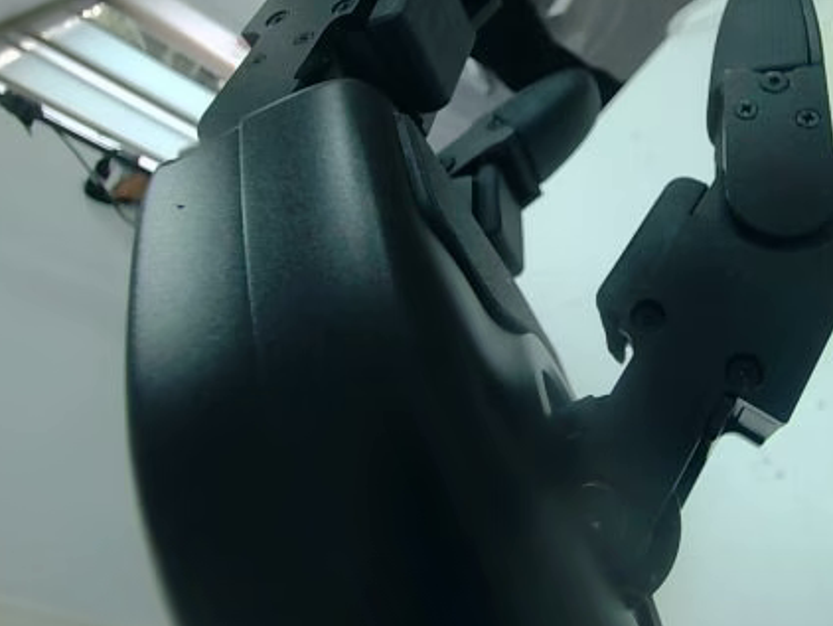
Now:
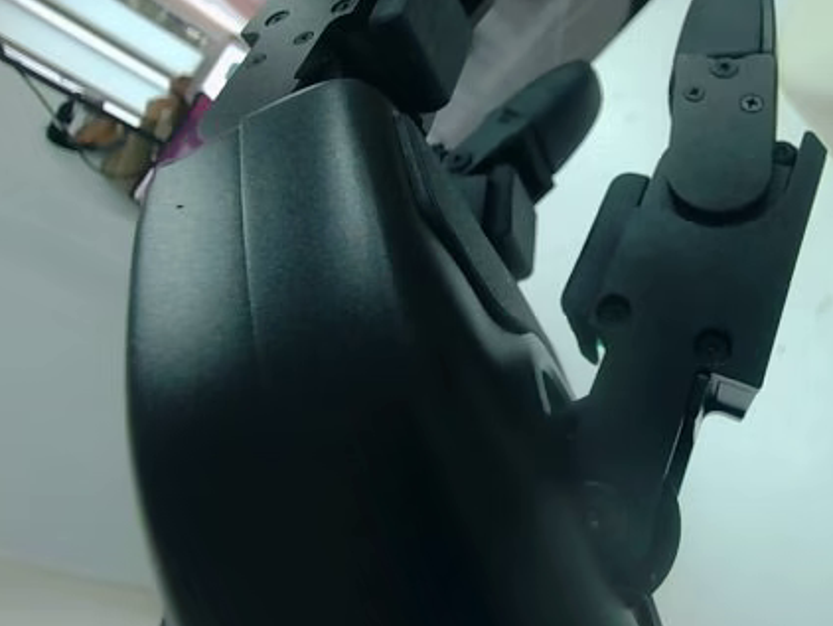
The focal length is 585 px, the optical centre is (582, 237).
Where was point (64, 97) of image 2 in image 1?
[100, 154]
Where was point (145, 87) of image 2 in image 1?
[178, 140]
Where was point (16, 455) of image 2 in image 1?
[53, 508]
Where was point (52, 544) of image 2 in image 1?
[87, 597]
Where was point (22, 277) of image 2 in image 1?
[60, 330]
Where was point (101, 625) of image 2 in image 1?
out of view
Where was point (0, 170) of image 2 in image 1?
[40, 226]
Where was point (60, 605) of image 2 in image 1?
out of view
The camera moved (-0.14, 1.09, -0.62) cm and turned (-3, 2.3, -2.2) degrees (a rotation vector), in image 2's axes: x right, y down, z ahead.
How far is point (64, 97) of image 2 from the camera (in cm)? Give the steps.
Match in image 1: (100, 154)
Lens distortion: small
Without the rotation = (100, 154) rotated by (3, -2.3, 2.2) degrees = (58, 99)
Disparity in x = 58 - 64 = -6 px, too small to triangulate
Depth ≈ 207.3 cm
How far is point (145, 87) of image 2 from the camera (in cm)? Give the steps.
Match in image 1: (178, 140)
Lens distortion: small
Without the rotation = (178, 140) rotated by (3, -2.3, 2.2) degrees = (142, 88)
Disparity in x = 142 - 145 = -3 px, too small to triangulate
Depth ≈ 305.0 cm
